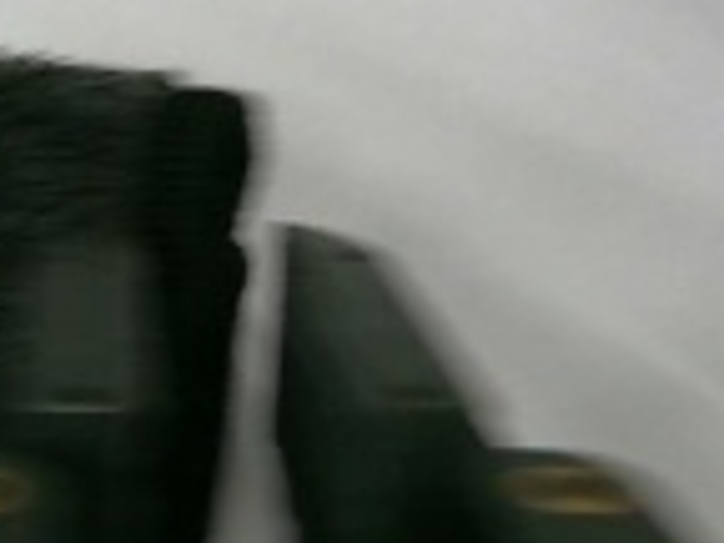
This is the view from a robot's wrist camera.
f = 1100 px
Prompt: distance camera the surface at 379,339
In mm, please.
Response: 85mm

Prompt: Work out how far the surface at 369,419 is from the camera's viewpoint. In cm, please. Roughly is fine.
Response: 8cm

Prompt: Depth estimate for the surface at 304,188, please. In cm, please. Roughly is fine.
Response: 15cm

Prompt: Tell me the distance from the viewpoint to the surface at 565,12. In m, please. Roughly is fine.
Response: 0.17m

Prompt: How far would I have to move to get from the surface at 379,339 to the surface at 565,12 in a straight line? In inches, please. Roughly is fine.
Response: 4in

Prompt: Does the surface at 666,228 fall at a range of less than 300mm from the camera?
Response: Yes

